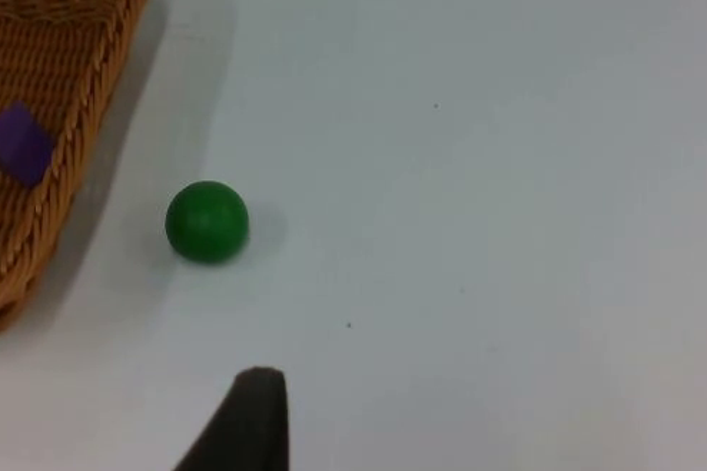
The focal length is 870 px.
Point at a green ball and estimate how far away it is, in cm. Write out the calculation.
Position in the image: (209, 221)
Edge pixels: (207, 181), (207, 265)
Size in the image = 265 - 181 = 84 px
Actual size ≈ 4.4 cm
Distance from the camera = focal length · actual size / size in the image = 870 · 4.4 / 84 = 45.6 cm
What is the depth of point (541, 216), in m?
0.486
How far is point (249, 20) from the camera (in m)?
0.608
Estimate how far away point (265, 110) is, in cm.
54.7
